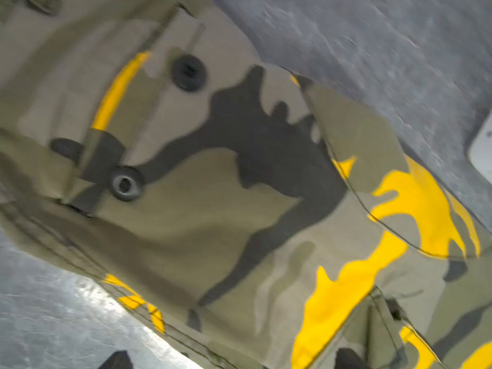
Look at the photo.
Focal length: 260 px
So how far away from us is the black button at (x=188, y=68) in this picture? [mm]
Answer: 153 mm
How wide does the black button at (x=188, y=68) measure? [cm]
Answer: 2.0 cm
